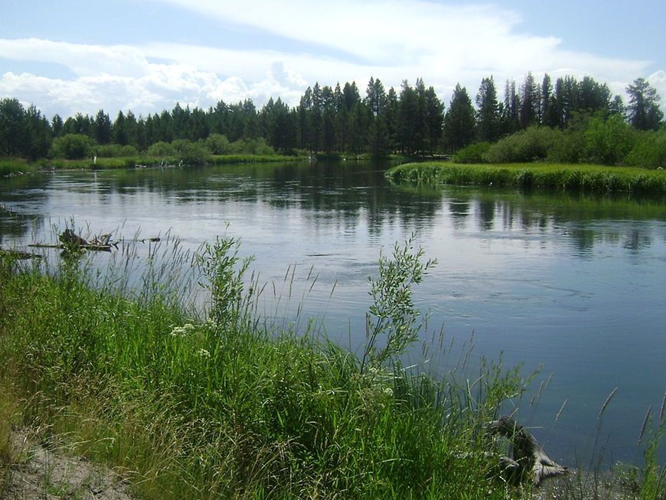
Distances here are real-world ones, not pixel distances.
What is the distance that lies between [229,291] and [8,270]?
19.3ft

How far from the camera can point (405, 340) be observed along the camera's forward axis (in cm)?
587

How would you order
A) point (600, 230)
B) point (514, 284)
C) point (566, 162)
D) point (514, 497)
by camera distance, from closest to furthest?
point (514, 497) → point (514, 284) → point (600, 230) → point (566, 162)

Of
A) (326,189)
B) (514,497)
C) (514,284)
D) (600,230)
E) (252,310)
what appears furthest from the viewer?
(326,189)

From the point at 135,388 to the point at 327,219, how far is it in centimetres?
2321

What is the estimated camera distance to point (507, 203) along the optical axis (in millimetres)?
36036

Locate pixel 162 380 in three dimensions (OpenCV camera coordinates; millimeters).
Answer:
(-1462, 1125, 6155)

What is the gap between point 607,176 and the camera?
42684mm

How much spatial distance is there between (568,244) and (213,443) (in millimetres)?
18592

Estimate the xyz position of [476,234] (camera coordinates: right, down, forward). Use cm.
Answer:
(498, -52, 2461)

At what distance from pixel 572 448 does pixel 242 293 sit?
610 cm

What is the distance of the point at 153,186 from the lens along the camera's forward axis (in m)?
52.7

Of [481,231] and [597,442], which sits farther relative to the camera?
[481,231]

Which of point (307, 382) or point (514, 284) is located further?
point (514, 284)

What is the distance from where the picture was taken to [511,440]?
572 centimetres

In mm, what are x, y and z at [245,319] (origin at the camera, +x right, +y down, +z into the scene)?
(-1052, 840, 8626)

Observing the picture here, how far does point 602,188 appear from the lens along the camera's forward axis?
42.3 metres

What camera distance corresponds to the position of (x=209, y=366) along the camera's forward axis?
20.6ft

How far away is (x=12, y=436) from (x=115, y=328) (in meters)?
2.52

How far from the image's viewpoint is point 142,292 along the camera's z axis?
939cm

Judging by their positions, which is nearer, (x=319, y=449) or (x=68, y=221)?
(x=319, y=449)

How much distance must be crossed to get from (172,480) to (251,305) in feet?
17.9

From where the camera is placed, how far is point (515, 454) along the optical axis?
6.96 m
